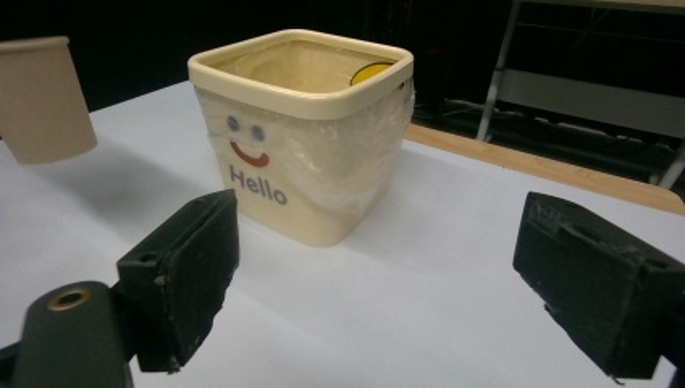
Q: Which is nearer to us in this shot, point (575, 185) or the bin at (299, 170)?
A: The bin at (299, 170)
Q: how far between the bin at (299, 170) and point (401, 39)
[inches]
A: 80.5 inches
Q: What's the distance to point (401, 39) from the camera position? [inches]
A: 81.6 inches
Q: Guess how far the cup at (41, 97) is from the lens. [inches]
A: 9.7 inches
